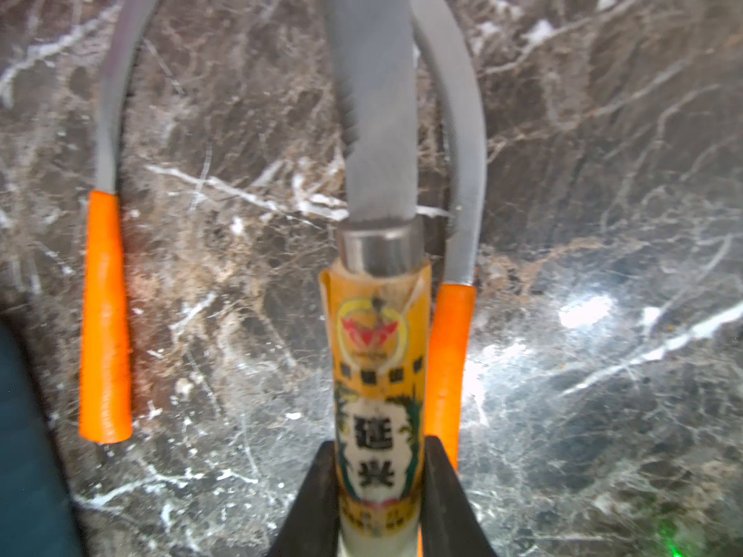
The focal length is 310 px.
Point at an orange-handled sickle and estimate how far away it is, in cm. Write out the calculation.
Position in the image: (105, 374)
Edges: (105, 193), (105, 442)
Apparent size = 442 − 193 = 249 px
Actual size ≈ 14.3 cm
Depth = focal length × actual size / apparent size = 310 × 14.3 / 249 = 17.8 cm
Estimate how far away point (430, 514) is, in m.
0.070
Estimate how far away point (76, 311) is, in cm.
20.8
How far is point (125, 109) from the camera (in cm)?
16.7
